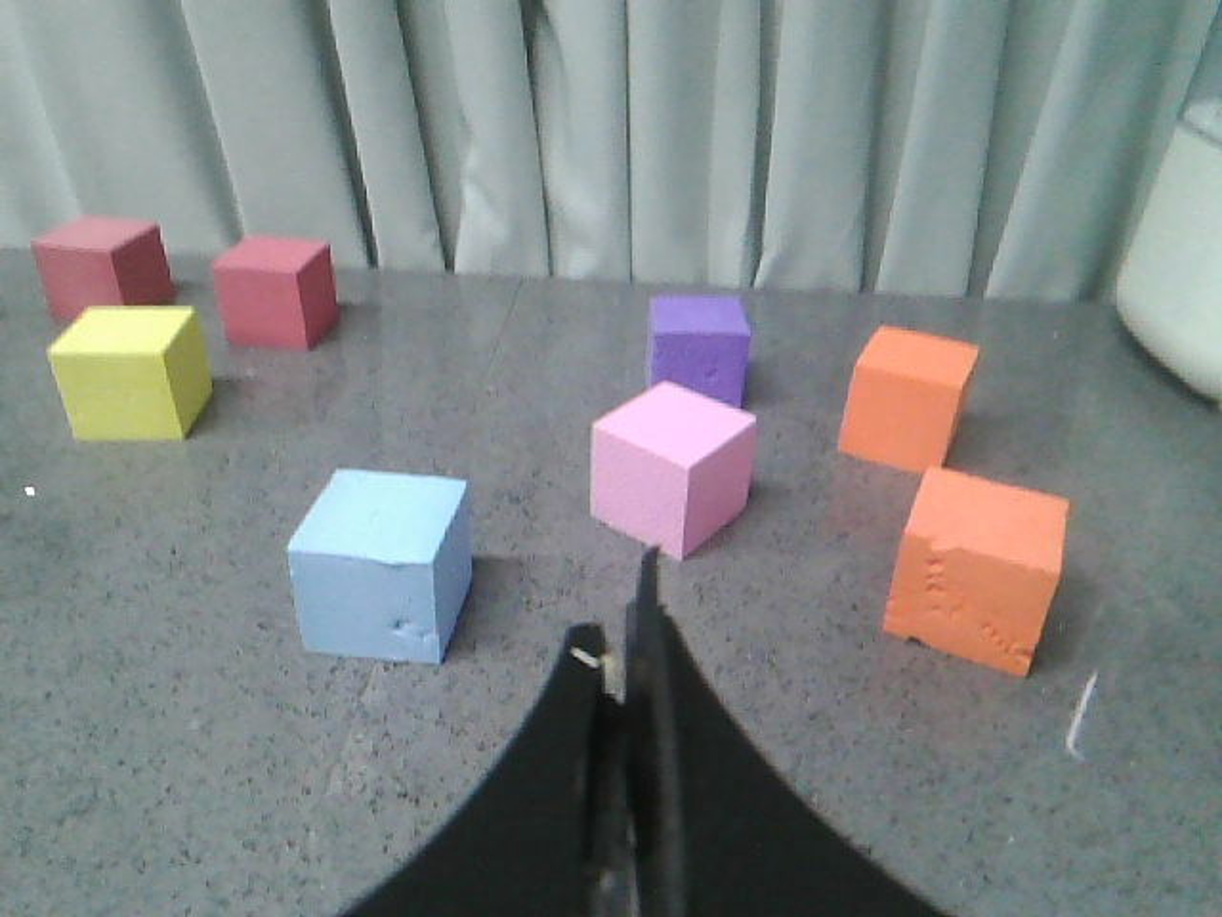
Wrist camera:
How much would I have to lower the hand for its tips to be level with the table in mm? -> 214 millimetres
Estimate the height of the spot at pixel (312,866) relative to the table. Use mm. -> 0 millimetres
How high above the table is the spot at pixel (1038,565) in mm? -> 59 millimetres
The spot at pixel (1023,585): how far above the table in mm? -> 50 millimetres
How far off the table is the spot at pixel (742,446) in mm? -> 48 millimetres
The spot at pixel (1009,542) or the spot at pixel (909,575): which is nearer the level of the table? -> the spot at pixel (909,575)
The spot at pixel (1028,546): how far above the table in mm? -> 60 millimetres
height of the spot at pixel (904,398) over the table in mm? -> 47 millimetres
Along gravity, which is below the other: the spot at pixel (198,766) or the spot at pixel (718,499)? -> the spot at pixel (198,766)
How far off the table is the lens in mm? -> 303 millimetres
